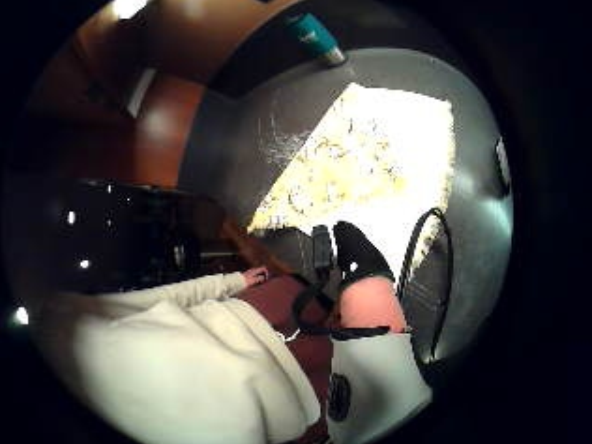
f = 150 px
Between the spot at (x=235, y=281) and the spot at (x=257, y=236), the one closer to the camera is the spot at (x=257, y=236).
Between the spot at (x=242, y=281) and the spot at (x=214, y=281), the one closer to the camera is the spot at (x=214, y=281).
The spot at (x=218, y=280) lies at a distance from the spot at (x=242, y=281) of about 10 centimeters.
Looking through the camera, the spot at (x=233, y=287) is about 49 centimeters away.
